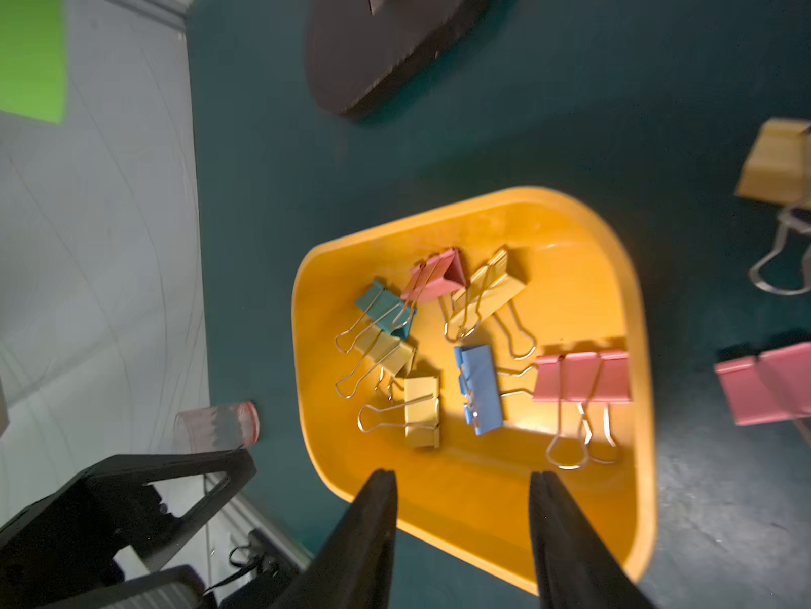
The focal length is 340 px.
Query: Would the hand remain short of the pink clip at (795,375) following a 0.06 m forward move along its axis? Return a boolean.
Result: False
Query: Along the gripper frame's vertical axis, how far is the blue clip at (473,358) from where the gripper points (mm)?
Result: down 44
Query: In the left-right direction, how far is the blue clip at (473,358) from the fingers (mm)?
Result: right 13
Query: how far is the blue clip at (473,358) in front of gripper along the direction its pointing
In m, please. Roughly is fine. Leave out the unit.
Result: 0.12
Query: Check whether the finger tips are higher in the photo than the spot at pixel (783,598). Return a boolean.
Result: True
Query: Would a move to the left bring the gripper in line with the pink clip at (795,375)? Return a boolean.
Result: False
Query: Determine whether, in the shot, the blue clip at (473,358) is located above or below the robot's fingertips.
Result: Above
